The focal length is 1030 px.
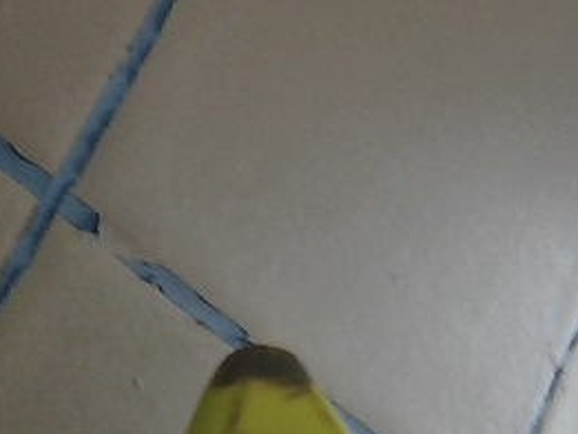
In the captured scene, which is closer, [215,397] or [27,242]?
[215,397]

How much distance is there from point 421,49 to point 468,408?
0.148m

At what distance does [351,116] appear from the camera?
1.290ft

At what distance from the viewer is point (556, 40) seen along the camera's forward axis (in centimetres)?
45.8

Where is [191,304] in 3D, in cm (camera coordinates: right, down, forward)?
(-3.4, 3.0, 35.4)

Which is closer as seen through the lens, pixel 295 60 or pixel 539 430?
pixel 295 60

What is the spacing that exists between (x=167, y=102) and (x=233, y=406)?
22.4cm

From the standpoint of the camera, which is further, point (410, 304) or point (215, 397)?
point (410, 304)

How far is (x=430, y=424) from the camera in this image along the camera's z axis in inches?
16.52

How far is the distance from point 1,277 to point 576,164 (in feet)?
0.875

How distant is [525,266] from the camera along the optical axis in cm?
44.9

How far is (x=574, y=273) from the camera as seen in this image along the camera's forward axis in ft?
1.537

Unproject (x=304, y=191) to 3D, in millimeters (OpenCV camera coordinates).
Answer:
(5, -9, 381)

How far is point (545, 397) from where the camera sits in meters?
0.459

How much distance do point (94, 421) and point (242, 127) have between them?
11.4 centimetres

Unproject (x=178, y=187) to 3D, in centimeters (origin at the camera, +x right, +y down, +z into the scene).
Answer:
(-3.8, -1.0, 35.0)

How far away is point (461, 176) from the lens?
16.80 inches

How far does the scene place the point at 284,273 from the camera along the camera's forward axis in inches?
14.81

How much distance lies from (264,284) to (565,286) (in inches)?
6.30

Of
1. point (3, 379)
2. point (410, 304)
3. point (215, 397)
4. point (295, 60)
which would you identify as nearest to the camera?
point (215, 397)

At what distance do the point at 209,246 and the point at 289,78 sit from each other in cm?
6.9

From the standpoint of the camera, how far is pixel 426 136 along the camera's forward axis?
1.361 feet

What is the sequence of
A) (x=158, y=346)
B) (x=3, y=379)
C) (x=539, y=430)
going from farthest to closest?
1. (x=539, y=430)
2. (x=158, y=346)
3. (x=3, y=379)
